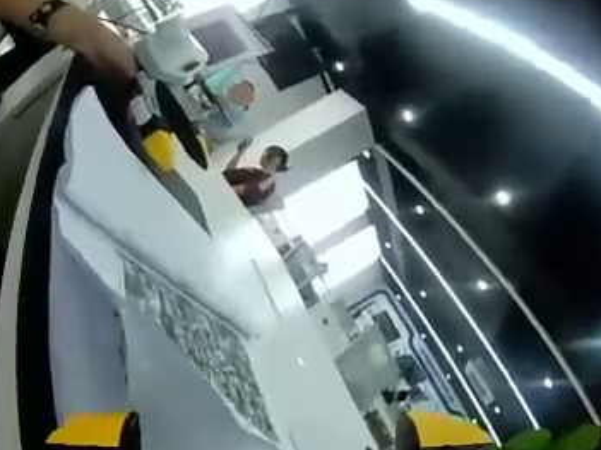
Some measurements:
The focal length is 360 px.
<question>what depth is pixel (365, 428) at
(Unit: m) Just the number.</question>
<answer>1.010</answer>
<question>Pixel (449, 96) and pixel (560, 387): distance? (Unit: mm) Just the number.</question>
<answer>3786</answer>
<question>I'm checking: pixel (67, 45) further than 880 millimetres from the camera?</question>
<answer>No.</answer>
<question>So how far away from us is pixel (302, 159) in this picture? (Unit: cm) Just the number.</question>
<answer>484.8</answer>
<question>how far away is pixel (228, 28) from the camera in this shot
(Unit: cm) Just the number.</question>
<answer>111.2</answer>
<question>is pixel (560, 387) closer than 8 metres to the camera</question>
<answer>Yes.</answer>
